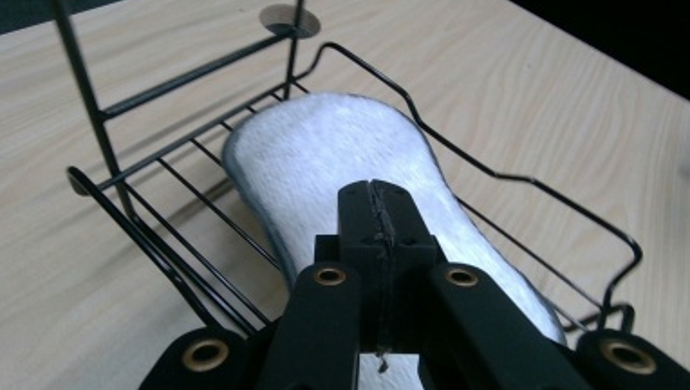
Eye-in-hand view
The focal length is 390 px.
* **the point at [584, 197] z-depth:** 11 inches.
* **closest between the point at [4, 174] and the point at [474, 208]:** The point at [4, 174].
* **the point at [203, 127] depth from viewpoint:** 7 inches.
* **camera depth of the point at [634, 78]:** 16 inches.
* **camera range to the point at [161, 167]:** 8 inches.
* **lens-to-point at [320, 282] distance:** 3 inches.
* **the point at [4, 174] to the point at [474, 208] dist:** 10 inches.
